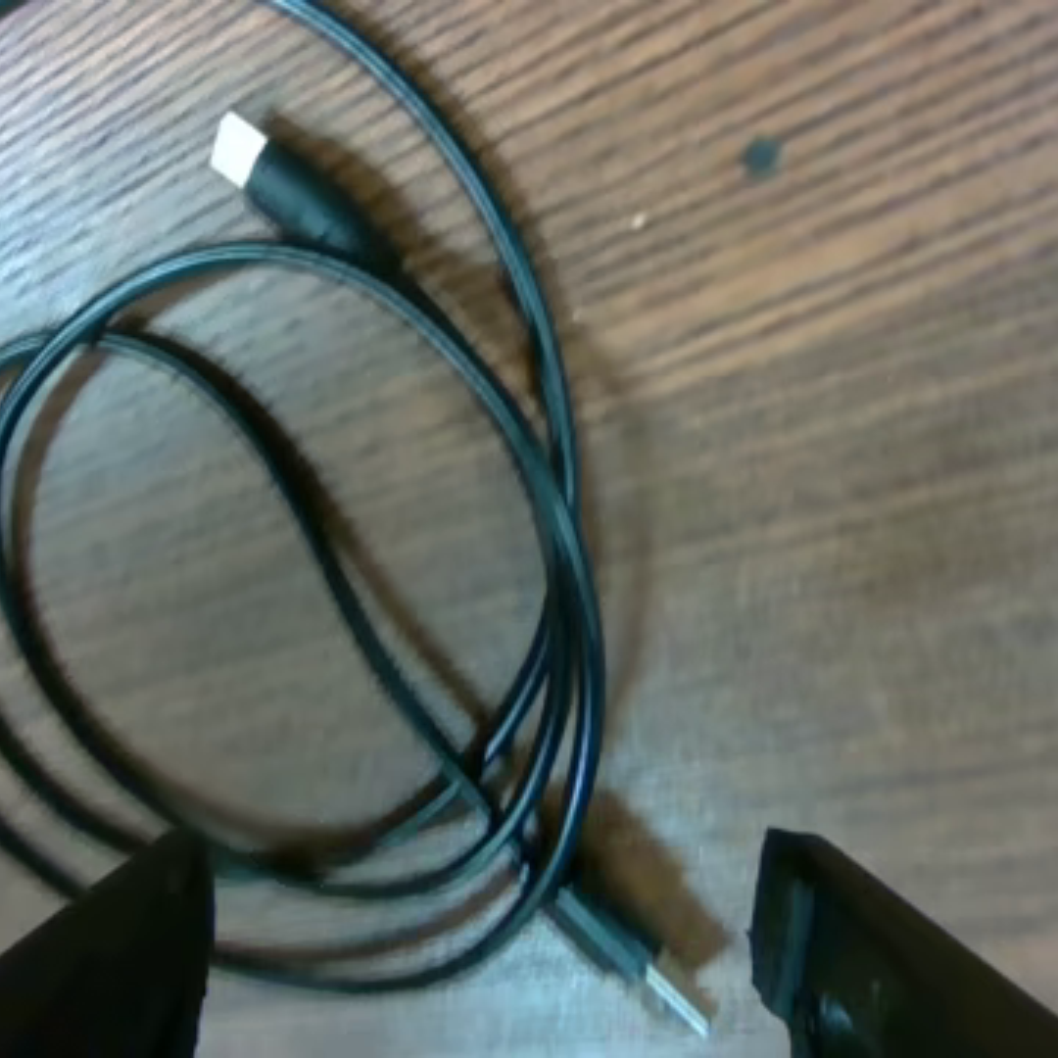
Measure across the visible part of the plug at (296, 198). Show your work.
Real span ≈ 3.0 cm
Endpoints: (218, 139), (394, 271)
Span in the image = √((394 - 218)² + (271 - 139)²) = 220 px
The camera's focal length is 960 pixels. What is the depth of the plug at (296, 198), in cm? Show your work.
Distance = focal length × real span / span in the image = 960 × 3.0 / 220 = 13.1 cm
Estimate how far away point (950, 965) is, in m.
0.07
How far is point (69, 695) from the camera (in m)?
0.16
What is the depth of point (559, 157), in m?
0.11
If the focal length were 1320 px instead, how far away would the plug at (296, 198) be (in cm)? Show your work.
Distance = focal length × real span / span in the image = 1320 × 3.0 / 220 = 18.0 cm
